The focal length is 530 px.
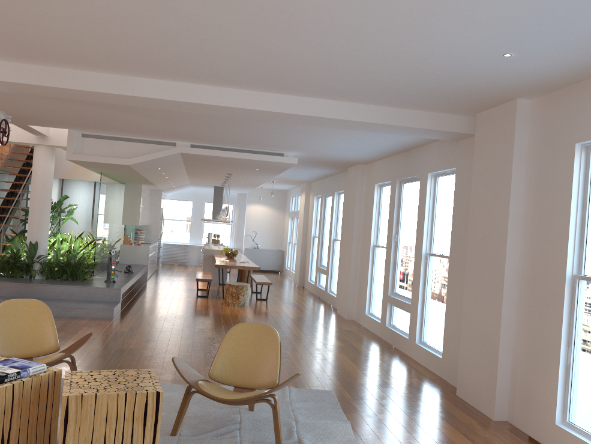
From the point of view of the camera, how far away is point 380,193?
28.5 feet

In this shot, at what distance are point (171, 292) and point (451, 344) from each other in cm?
668

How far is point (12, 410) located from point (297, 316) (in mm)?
6321

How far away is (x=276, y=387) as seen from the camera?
3.58 meters

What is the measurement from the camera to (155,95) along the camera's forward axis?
491cm

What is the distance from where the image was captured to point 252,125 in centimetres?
636

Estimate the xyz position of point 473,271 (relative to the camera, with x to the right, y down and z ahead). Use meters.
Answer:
(1.72, 0.48, 5.13)

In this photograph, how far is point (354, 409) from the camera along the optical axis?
15.2 ft

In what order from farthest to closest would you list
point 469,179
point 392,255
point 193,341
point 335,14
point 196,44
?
point 392,255 > point 193,341 > point 469,179 > point 196,44 > point 335,14

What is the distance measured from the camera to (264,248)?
17683 millimetres

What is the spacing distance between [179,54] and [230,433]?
285 cm

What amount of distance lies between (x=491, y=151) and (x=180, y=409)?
352 centimetres

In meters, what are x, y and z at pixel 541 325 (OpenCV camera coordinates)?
(1.97, 0.83, 4.27)

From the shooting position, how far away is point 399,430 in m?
4.21

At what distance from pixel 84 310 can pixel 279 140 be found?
12.3 ft

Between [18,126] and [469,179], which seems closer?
[469,179]

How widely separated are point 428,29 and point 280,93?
207 cm

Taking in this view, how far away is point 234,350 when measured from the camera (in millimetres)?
4211

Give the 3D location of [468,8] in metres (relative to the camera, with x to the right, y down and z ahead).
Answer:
(0.94, -1.16, 2.89)

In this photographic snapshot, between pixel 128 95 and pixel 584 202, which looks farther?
pixel 128 95

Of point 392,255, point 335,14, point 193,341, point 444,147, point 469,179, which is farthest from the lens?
point 392,255

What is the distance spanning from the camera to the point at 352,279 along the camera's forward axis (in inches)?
365

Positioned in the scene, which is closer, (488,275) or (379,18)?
(379,18)
